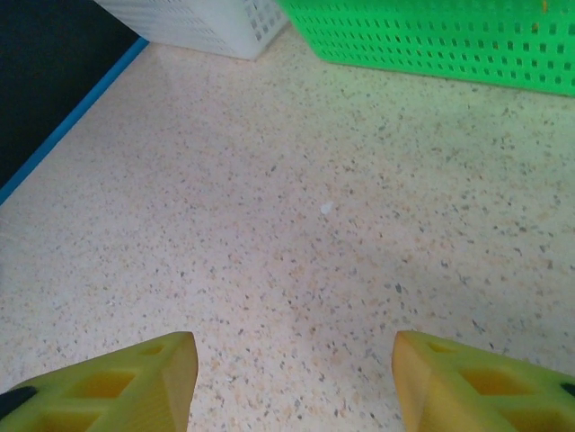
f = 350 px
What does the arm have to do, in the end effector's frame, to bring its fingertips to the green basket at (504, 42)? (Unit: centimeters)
You'd move 10.8 centimeters right, 7.4 centimeters up and 13.1 centimeters forward.

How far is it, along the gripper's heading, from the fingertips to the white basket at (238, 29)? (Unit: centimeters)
Estimated 30.6 centimeters.

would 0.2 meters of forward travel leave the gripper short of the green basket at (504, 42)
No

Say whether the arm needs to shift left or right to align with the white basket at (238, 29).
Left!

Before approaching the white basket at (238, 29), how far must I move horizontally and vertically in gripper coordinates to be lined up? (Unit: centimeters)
Aligning the claw with the white basket at (238, 29) in the tool frame takes 5.0 centimeters left and 8.7 centimeters up.

